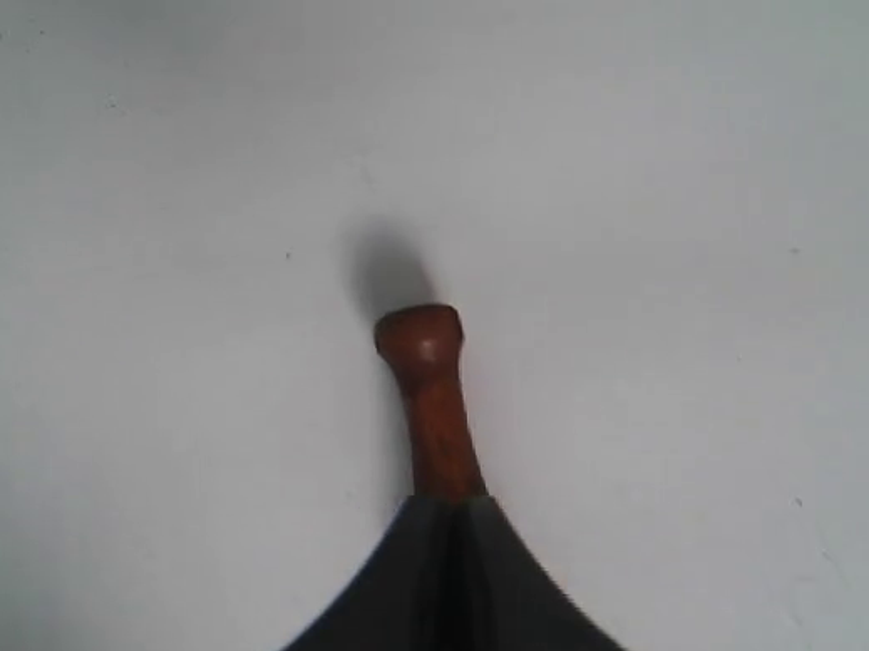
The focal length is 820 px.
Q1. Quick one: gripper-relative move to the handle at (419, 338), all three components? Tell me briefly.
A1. The move is 5 mm left, 9 mm up and 92 mm forward.

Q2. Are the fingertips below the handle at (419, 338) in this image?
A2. Yes.

